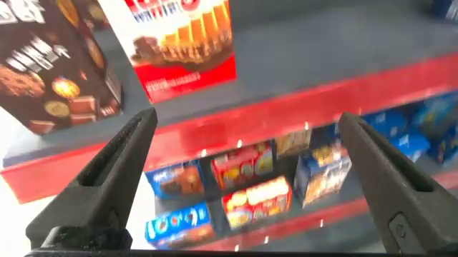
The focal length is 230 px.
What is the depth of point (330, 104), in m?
0.256
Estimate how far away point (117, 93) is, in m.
0.279
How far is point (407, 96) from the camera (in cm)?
26.8
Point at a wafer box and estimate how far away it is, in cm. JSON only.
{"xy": [182, 43], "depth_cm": 24.3}
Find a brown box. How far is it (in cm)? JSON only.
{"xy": [53, 64], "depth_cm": 23.1}
